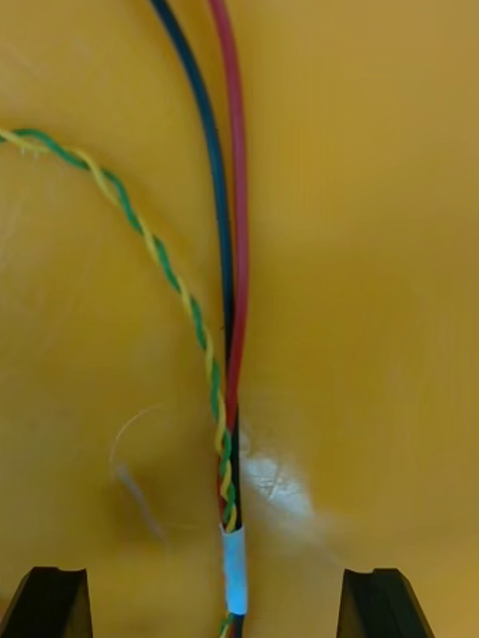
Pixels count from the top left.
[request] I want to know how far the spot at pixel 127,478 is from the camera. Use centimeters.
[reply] Approximately 11.0 centimeters
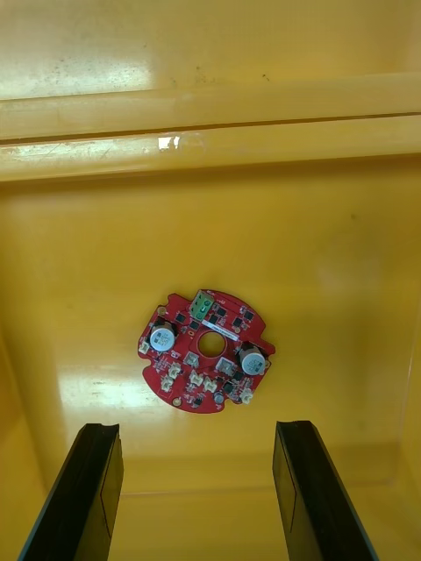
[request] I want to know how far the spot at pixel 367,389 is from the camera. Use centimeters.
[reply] Approximately 26.1 centimeters
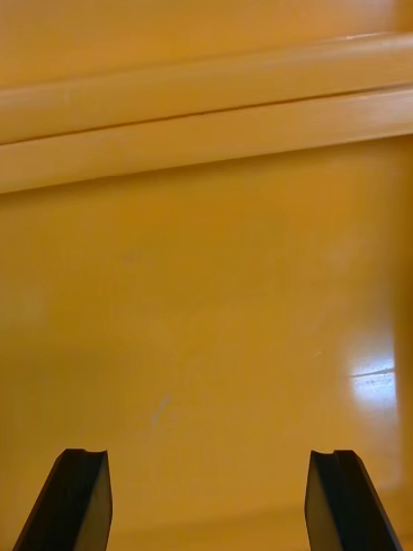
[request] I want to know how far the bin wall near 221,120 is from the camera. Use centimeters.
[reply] Approximately 13.9 centimeters
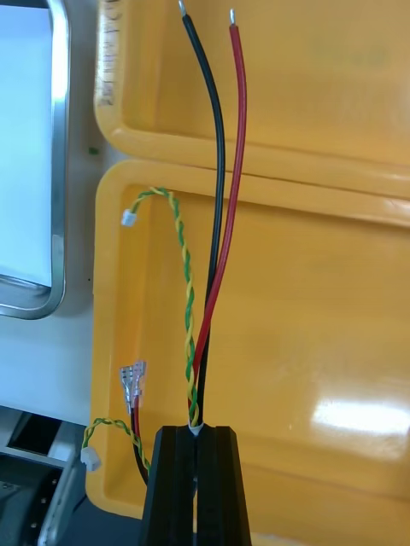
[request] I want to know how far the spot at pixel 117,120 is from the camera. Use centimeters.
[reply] Approximately 19.6 centimeters
